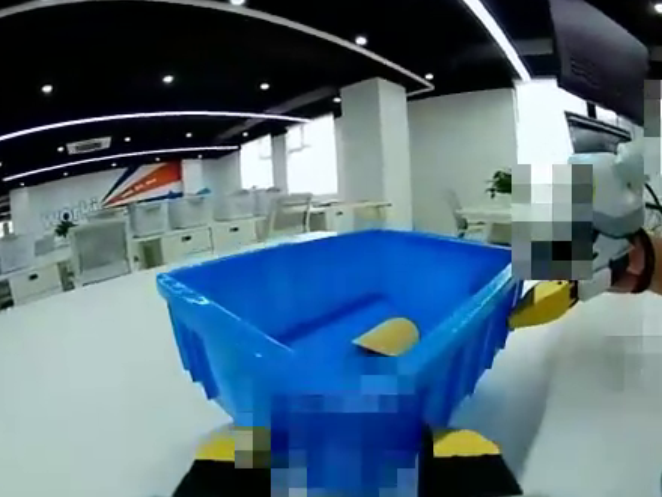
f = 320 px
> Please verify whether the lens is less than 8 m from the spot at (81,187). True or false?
True.
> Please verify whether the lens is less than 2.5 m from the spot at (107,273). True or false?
True.
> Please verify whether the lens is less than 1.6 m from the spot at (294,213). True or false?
False.
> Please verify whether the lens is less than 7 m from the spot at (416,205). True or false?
True.
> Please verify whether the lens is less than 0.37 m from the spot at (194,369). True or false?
True.
